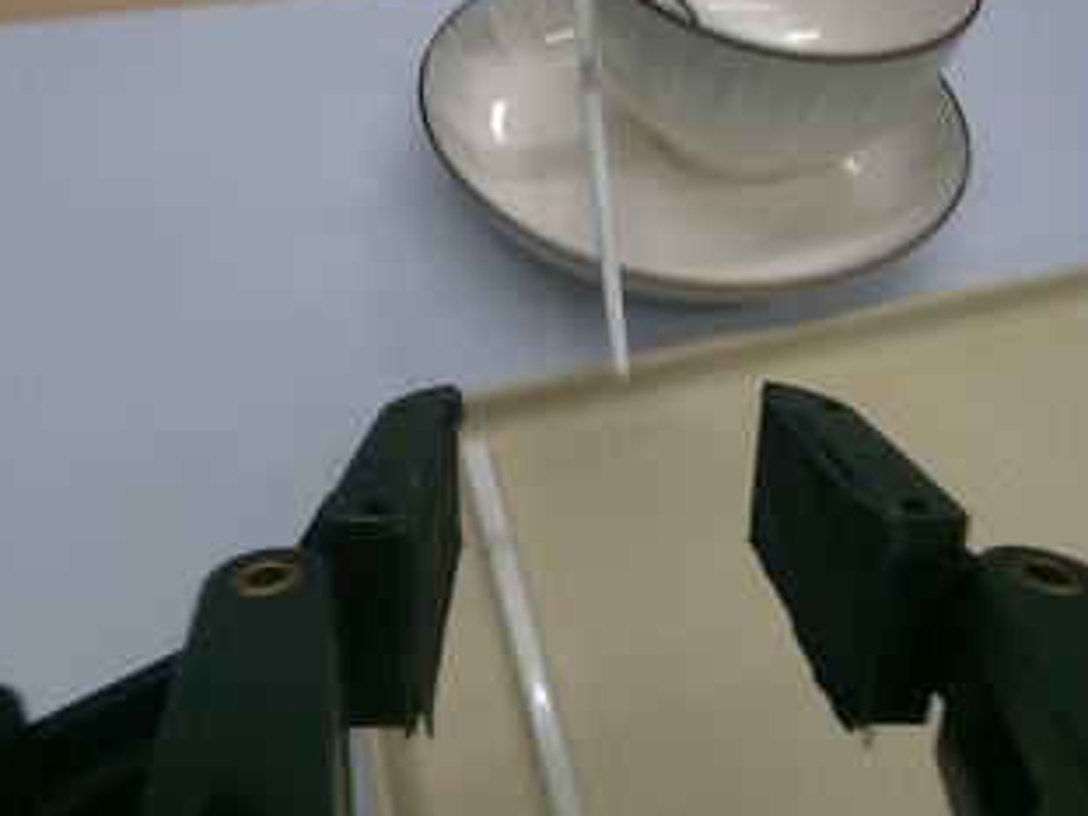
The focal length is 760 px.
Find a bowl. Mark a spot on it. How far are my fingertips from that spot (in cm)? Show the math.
Where the fingertips would meet: at (597, 453), depth ≈ 11.4 cm
Bowl: at (764, 71), depth ≈ 19.7 cm
Forward = object depth − fingertip depth = 19.7 − 11.4 = 8.3 cm
Right of the fingertips ≈ 5.1 cm
Down from the fingertips ≈ -9.4 cm
Straight-line distance = √(forward² + right² + down²) = √(8.3² + 5.1² + (-9.4)²) = 13.5 cm
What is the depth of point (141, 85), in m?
0.29
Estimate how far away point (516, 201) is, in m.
0.25
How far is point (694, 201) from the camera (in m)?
0.26
